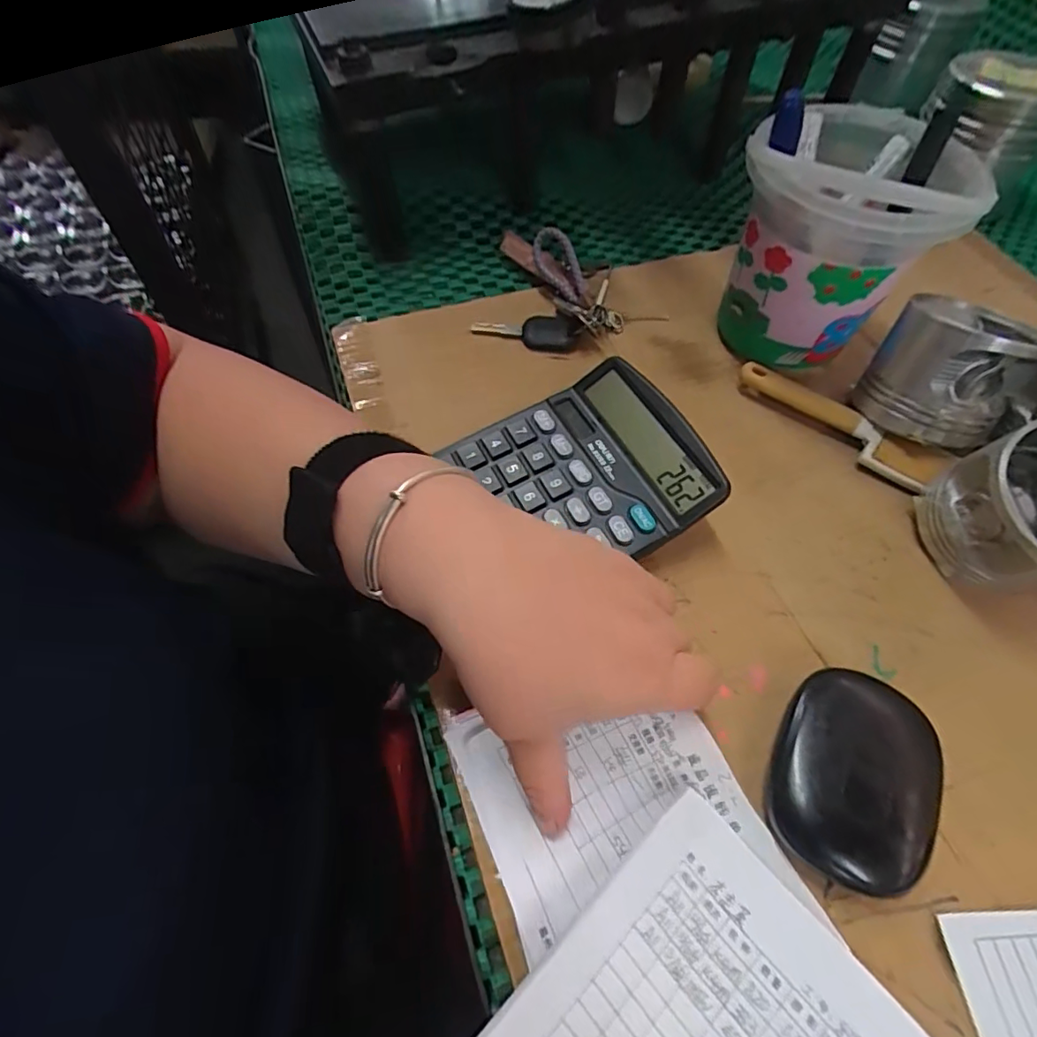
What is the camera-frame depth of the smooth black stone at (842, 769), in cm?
23.7
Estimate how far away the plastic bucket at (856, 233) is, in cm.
35.2
